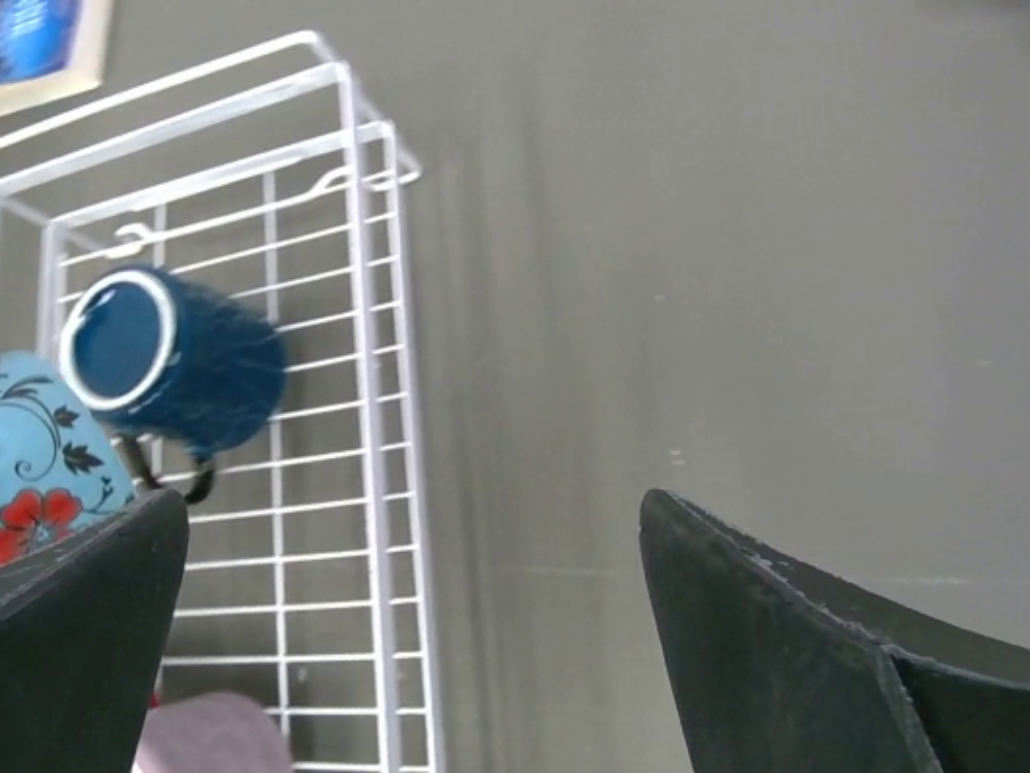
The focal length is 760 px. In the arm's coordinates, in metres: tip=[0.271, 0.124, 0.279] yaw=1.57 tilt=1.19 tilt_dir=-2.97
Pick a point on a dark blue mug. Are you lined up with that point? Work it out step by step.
Dark blue mug: at (166, 356)
Going straight down, the gripper lands at: (627, 578)
Error right in the image ≈ -0.187 m
Error up in the image ≈ 0.099 m
Image right, in the arm's axes = (cos(yaw), sin(yaw)) = (cos(1.57), sin(1.57)) = (0.001, 1.000)
Image up, in the arm's axes = (-sin(yaw), cos(yaw)) = (-1.000, 0.001)
Move = error right × image right + error up × image up = -0.187 × (0.001, 1.000) + 0.099 × (-1.000, 0.001) = (-0.099, -0.187) m
Target = tip + move = (0.271, 0.124) + (-0.099, -0.187) = (0.172, -0.063) m
Distance to move = √((-0.099)² + (-0.187)²) = 0.212 m
Lined up (within 0.02 m)? 0.212 ≥ 0.02, so no
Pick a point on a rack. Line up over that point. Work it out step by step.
Rack: at (261, 183)
Going straight down, the gripper lands at: (627, 578)
Error right in the image ≈ -0.223 m
Error up in the image ≈ 0.266 m
Image right, in the arm's axes = (cos(yaw), sin(yaw)) = (cos(1.57), sin(1.57)) = (0.001, 1.000)
Image up, in the arm's axes = (-sin(yaw), cos(yaw)) = (-1.000, 0.001)
Move = error right × image right + error up × image up = -0.223 × (0.001, 1.000) + 0.266 × (-1.000, 0.001) = (-0.266, -0.223) m
Target = tip + move = (0.271, 0.124) + (-0.266, -0.223) = (0.005, -0.099) m
Distance to move = √((-0.266)² + (-0.223)²) = 0.347 m
Already lined up (within 0.02 m)? 0.347 ≥ 0.02, so no
